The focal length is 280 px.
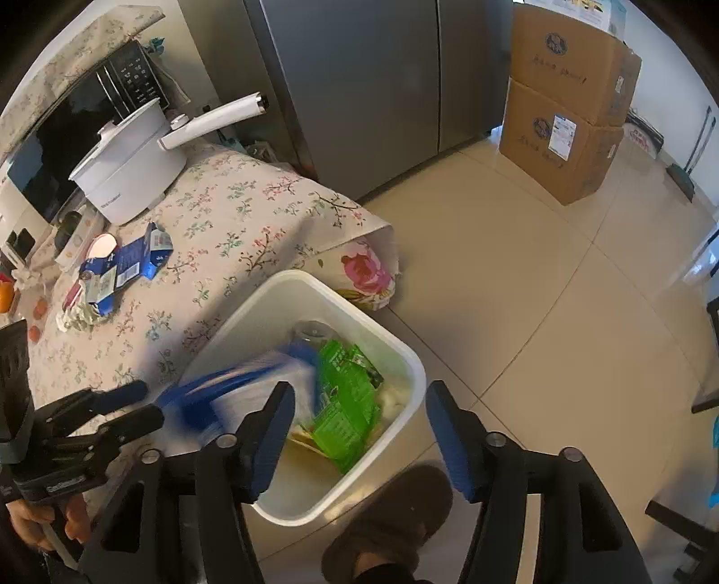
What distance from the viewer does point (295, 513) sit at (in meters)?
0.22

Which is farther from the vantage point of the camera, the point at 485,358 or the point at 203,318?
the point at 485,358

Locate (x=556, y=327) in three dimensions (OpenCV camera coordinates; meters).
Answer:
(0.434, 0.027, 0.506)

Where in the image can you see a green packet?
(346,404)

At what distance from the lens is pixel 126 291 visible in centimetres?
29.6

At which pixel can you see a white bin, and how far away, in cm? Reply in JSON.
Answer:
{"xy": [407, 355], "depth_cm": 26.0}

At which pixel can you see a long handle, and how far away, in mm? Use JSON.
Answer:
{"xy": [217, 123], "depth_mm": 323}

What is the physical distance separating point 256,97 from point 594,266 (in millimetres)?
866

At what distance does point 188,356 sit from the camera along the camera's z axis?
0.27 meters

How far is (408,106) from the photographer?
0.53 metres

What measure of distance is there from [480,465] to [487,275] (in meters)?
0.59

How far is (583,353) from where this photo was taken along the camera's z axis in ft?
1.54

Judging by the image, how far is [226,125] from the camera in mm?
334

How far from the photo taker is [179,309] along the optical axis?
0.26m

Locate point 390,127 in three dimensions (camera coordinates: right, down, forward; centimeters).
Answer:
(6.9, -44.9, 54.7)

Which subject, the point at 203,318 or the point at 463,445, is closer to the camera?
the point at 463,445

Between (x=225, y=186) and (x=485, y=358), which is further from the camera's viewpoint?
(x=485, y=358)

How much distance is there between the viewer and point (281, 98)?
1.254 ft

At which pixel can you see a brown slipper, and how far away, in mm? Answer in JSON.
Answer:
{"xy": [396, 517], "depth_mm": 366}

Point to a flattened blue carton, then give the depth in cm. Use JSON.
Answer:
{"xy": [130, 261], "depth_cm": 31.4}

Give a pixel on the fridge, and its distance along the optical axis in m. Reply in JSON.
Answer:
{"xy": [360, 81], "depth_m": 0.406}

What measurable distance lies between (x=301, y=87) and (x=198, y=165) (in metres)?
0.25

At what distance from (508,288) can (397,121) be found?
476mm
